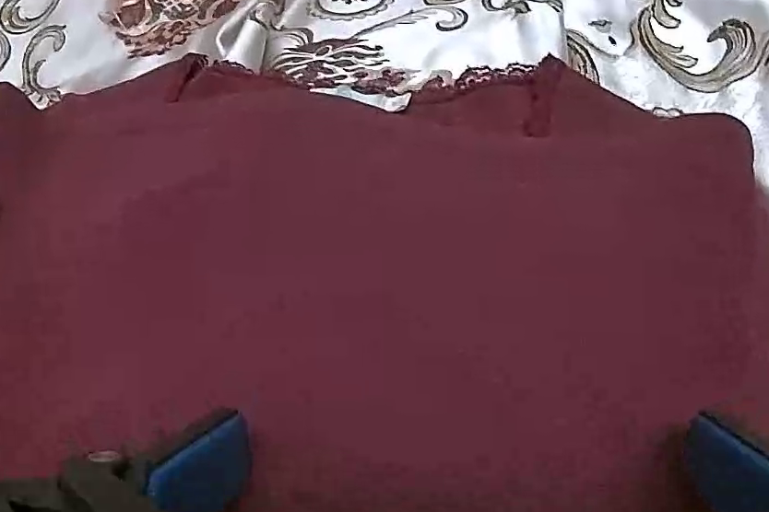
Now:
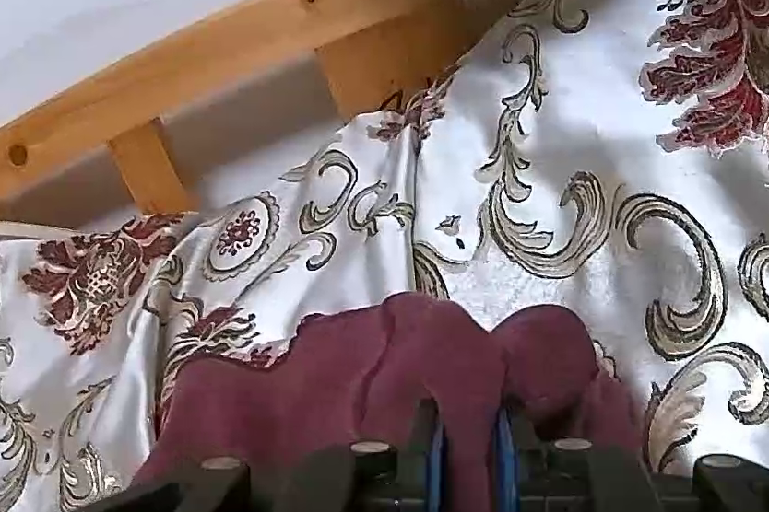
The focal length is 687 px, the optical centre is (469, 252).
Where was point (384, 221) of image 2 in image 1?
[536, 5]
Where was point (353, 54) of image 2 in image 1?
out of view
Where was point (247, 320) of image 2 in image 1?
[373, 48]
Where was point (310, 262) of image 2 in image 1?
[440, 24]
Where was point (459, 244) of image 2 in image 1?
[611, 41]
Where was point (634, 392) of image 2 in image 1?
out of view
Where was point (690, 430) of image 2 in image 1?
out of view
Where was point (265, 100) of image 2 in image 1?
out of view
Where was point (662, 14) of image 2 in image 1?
out of view
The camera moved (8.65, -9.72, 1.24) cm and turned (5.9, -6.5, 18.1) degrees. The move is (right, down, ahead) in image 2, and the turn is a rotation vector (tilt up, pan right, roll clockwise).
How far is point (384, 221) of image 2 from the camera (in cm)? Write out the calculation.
In image 1: (536, 5)
Lens distortion: too large to triangulate
Depth by eye ≈ 36.9 cm
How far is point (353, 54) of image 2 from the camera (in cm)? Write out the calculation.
In image 1: out of view, so can't triangulate
Depth by eye ≈ 49.5 cm
